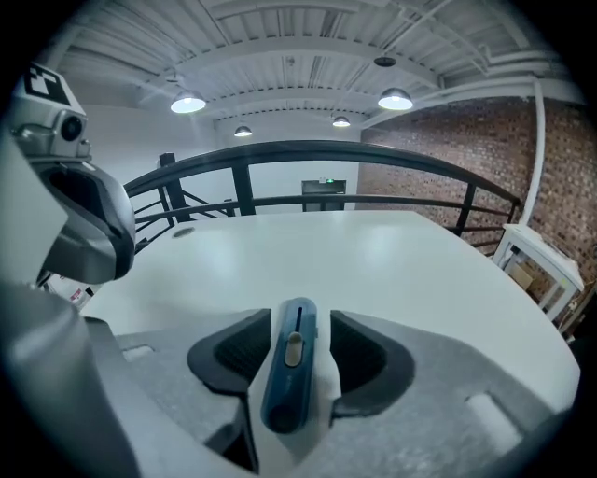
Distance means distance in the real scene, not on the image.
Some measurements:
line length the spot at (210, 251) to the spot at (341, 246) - 23.1 cm.
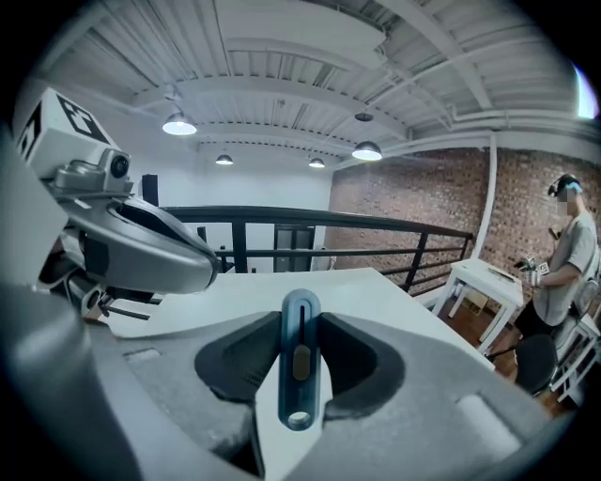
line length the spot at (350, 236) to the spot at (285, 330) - 477.4 cm.
